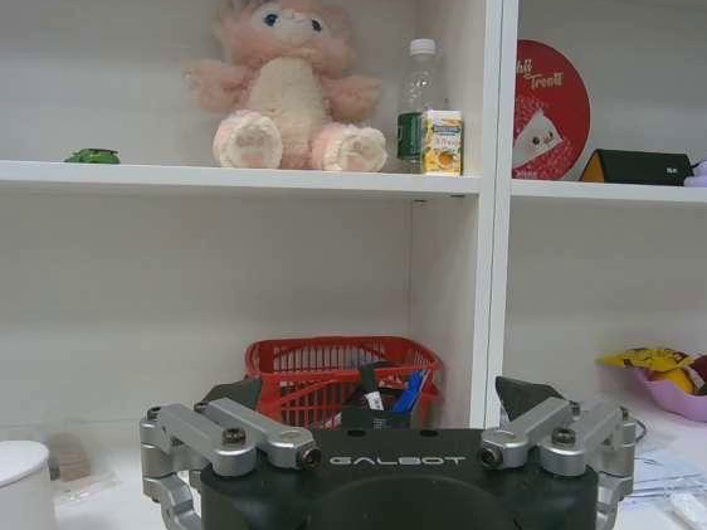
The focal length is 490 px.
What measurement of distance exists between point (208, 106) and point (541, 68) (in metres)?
0.48

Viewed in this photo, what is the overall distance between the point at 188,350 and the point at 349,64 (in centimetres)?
46.8

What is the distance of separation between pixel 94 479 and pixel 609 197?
0.67 m

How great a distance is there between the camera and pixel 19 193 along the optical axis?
2.093 feet

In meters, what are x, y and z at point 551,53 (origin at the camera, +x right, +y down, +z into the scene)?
(0.291, -0.310, 0.722)

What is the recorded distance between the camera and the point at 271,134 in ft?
1.70

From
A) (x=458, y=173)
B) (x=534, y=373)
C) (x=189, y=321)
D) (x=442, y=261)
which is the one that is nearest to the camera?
(x=458, y=173)

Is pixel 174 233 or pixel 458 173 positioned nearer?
pixel 458 173

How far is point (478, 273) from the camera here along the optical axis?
55.1cm

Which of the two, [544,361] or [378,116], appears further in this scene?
[544,361]

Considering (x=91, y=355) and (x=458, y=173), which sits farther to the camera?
(x=91, y=355)

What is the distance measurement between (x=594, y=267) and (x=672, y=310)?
191mm

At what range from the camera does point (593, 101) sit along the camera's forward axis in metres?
0.83

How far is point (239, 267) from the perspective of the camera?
0.73m

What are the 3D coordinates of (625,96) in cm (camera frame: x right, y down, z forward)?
(46.5, -28.8, 83.8)

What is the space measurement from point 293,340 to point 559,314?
0.46m

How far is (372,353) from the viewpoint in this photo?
2.542ft

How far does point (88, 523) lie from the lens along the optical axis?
1.544 feet

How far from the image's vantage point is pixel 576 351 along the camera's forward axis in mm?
869

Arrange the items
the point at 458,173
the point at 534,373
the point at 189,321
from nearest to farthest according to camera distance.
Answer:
the point at 458,173
the point at 189,321
the point at 534,373

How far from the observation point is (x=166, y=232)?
704 mm

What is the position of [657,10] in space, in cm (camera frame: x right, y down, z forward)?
(51.4, -43.1, 83.2)

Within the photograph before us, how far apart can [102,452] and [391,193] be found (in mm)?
484
